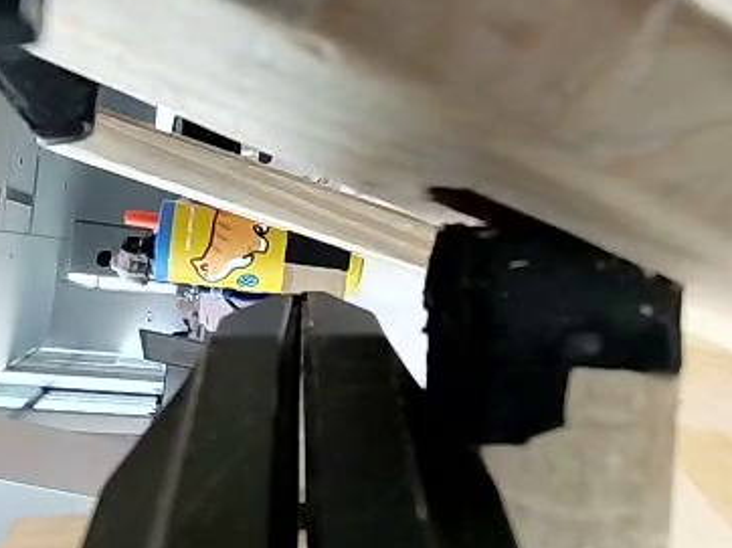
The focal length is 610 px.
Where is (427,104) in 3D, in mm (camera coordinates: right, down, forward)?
(6, -17, 63)

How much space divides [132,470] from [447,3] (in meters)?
0.055

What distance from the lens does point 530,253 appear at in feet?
0.240

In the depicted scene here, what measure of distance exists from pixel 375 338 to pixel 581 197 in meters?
0.030

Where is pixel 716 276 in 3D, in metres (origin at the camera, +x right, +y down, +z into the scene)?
(0.042, 0.000, 0.080)

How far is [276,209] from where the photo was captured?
18.2 centimetres

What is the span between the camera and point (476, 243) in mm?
74

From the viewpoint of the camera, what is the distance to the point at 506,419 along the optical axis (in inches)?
2.82

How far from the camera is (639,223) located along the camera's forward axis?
2.82 inches

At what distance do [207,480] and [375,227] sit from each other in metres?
0.134

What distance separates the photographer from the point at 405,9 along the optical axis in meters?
0.055

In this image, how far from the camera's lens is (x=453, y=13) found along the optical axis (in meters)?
0.054

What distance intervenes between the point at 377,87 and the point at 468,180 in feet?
0.057

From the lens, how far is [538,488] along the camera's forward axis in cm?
7.4

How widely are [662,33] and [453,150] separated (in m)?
0.021

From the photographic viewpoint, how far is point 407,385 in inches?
2.86

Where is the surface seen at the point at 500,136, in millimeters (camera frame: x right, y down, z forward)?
(13, -14, 62)
